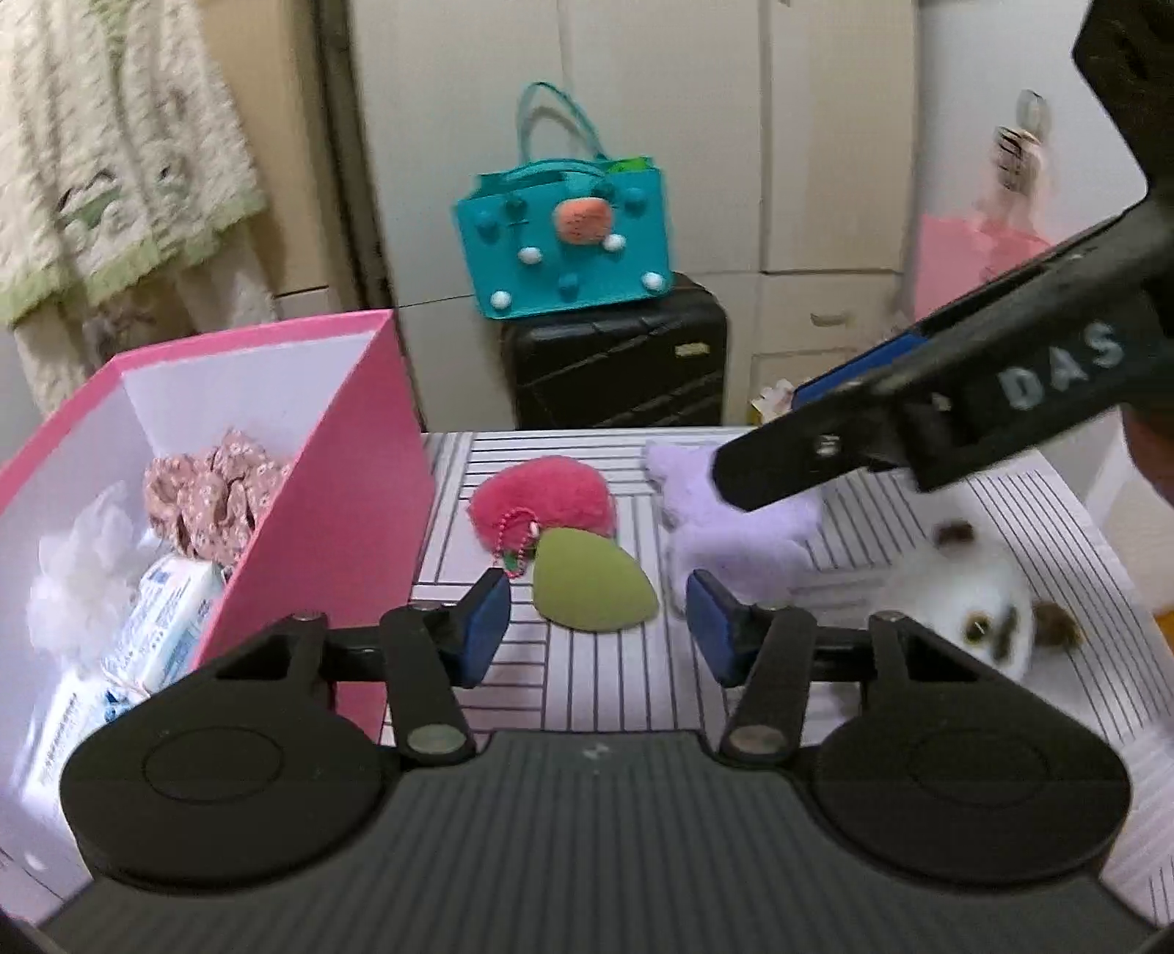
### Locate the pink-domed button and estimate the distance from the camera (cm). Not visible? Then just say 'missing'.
missing

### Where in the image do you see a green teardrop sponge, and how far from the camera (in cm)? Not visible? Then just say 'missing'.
x=591, y=591, 20.9cm

